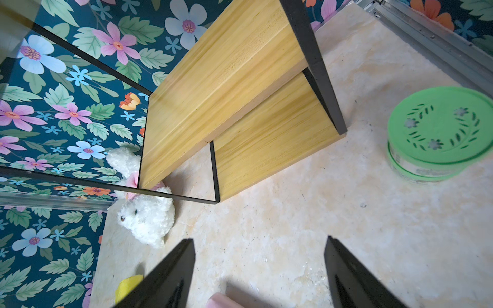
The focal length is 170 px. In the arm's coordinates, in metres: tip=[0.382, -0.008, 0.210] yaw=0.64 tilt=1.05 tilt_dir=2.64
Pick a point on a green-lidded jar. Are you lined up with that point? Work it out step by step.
Green-lidded jar: pixel (437, 125)
Where the gripper would land if it went straight down: (342, 243)
Error right in the picture ≈ 0.112 m
Error up in the picture ≈ 0.089 m
Picture right, in the arm's axes = (cos(yaw), sin(yaw)) = (cos(0.64), sin(0.64)) = (0.802, 0.597)
Picture up, in the arm's axes = (-sin(yaw), cos(yaw)) = (-0.597, 0.802)
Move = error right * picture right + error up * picture up = 0.112 * (0.802, 0.597) + 0.089 * (-0.597, 0.802) = (0.037, 0.138) m
Goal = tip + move = (0.382, -0.008) + (0.037, 0.138) = (0.419, 0.130) m
Length of the move = sqrt(0.037^2 + 0.138^2) = 0.143 m
Lined up (within 0.02 m)? 0.143 >= 0.02, so no
